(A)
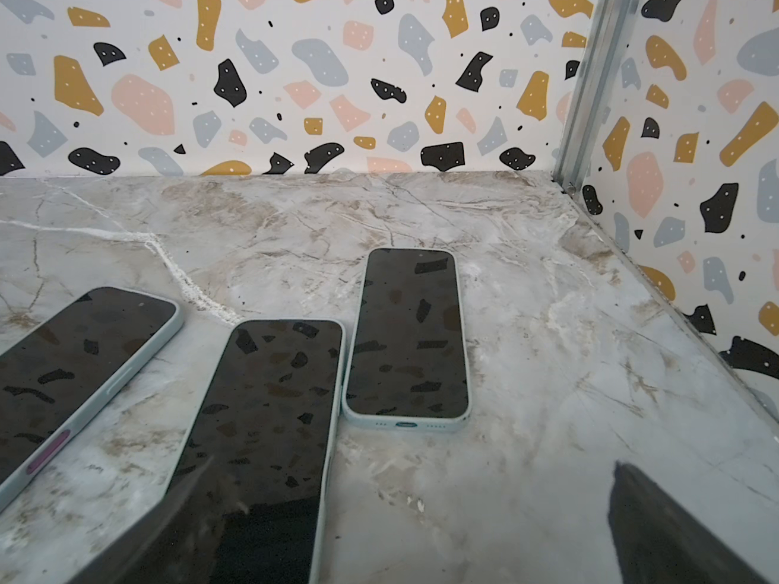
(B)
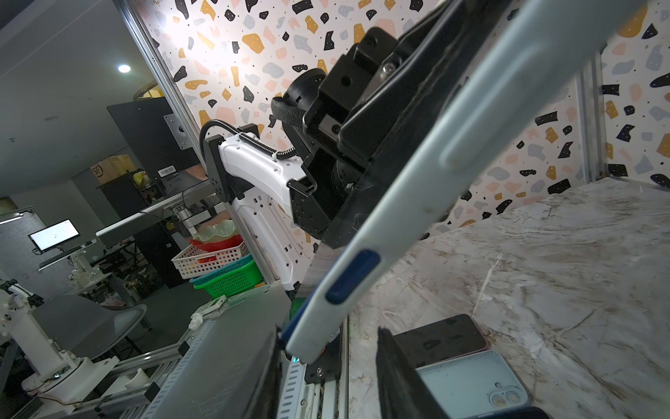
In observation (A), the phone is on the left.
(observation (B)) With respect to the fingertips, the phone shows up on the right side of the frame.
